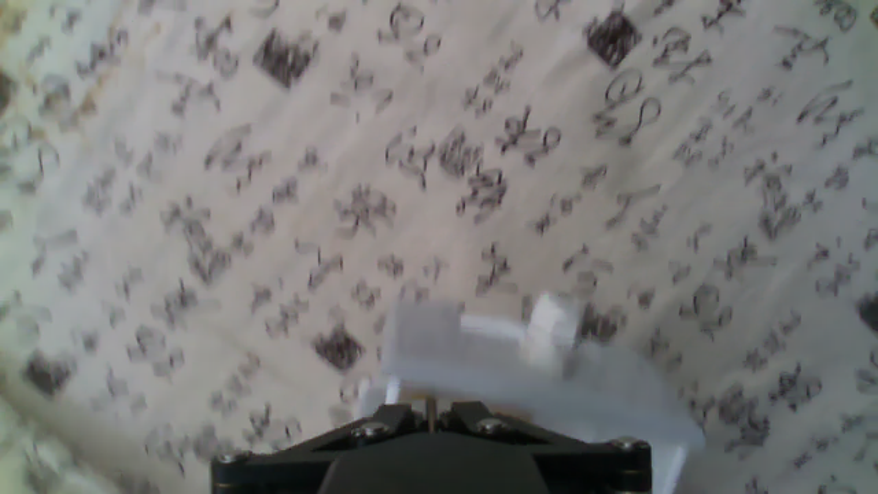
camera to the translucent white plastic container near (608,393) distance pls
around 12.3 inches
